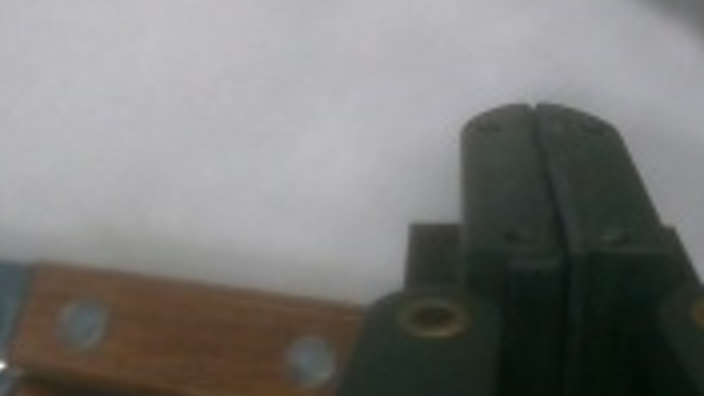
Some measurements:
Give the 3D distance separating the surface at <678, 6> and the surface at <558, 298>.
~60 mm

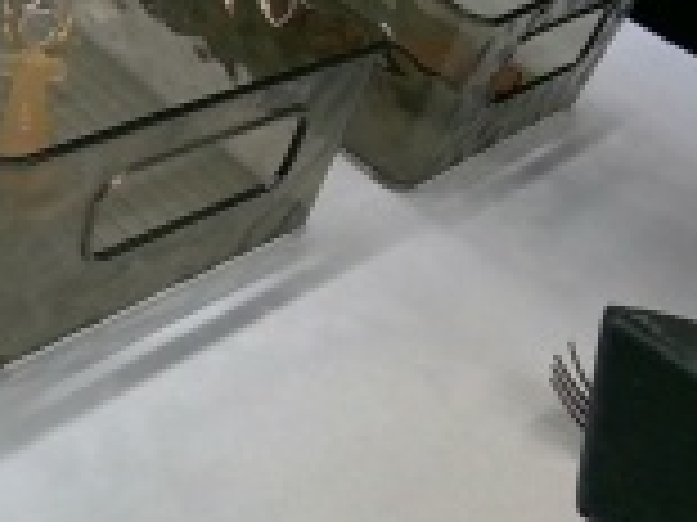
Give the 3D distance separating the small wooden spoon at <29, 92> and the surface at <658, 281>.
~250 mm

